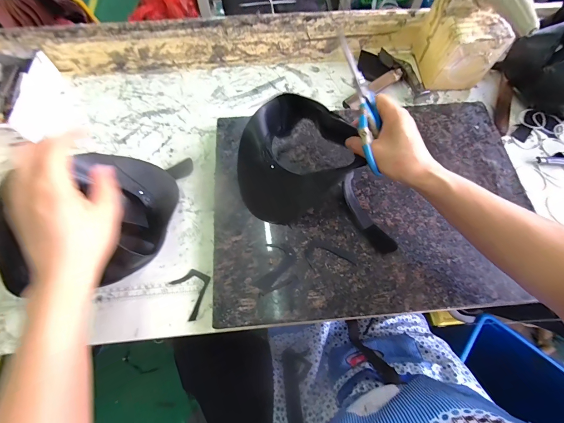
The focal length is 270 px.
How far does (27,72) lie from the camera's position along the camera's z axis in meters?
0.535

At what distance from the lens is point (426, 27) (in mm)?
534

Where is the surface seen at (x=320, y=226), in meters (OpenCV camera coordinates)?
(0.059, 0.022, 0.412)

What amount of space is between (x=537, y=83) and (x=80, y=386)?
2.608ft

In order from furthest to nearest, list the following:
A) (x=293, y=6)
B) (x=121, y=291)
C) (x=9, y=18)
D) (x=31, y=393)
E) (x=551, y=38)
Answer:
(x=9, y=18)
(x=293, y=6)
(x=551, y=38)
(x=121, y=291)
(x=31, y=393)

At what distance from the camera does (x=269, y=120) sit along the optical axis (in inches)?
16.54

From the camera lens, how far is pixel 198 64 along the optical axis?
59.9cm

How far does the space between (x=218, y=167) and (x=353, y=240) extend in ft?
0.816

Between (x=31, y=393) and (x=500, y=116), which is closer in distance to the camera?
(x=31, y=393)

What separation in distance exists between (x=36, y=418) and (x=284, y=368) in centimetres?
39.3

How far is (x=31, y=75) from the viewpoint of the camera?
537 millimetres

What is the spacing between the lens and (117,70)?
23.69 inches

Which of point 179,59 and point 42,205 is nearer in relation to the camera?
point 42,205

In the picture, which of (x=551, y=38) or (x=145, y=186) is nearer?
(x=145, y=186)

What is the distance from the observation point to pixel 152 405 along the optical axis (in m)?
1.050

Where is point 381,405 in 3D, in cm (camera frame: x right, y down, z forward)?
(11.4, 22.3, 31.0)

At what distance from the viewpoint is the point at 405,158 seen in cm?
32.2

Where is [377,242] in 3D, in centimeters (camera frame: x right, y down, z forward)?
(14.1, 4.6, 39.9)

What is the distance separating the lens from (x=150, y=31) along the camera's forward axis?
54.0 centimetres

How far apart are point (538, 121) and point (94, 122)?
85.8 centimetres

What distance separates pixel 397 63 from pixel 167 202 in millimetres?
527

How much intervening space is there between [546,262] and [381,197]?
207 millimetres

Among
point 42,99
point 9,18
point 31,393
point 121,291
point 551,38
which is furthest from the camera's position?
point 9,18
